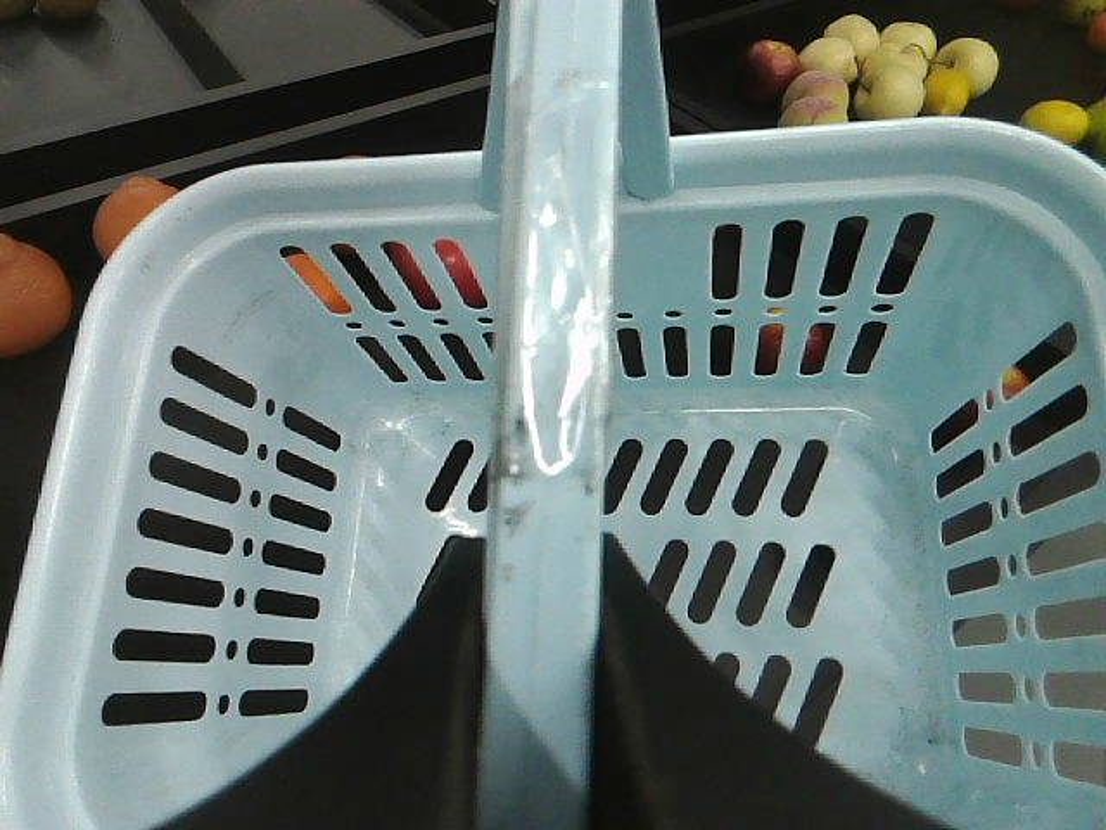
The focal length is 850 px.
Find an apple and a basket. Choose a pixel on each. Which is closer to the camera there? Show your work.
Apple: at (769, 68), depth ≈ 103.4 cm
Basket: at (866, 523), depth ≈ 31.0 cm
Comparison: 31.0 < 103.4
Closer to the camera: basket
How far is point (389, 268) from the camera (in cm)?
27.8
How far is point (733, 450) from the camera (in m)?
0.333
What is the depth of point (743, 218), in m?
0.243
